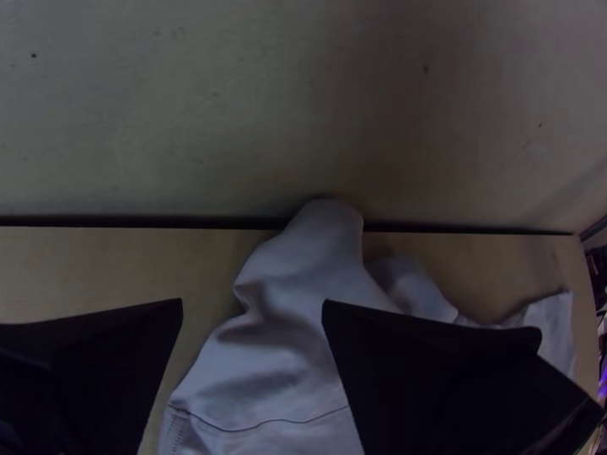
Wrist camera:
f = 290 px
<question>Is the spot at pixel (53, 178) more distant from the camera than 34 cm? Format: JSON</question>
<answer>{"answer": false}</answer>
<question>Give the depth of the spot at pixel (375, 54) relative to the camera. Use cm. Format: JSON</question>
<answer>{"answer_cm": 11.9}</answer>
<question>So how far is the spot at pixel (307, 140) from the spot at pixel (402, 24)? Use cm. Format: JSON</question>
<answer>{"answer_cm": 8.8}</answer>
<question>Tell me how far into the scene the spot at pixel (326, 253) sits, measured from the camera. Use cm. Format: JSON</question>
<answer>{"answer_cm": 19.4}</answer>
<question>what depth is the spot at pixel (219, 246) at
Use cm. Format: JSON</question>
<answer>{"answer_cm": 20.2}</answer>
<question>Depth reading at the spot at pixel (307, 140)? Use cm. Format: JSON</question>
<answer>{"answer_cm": 16.8}</answer>
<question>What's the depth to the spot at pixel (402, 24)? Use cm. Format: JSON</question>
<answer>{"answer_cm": 10.4}</answer>
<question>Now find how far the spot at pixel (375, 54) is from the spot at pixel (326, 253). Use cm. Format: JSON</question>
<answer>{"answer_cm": 12.6}</answer>
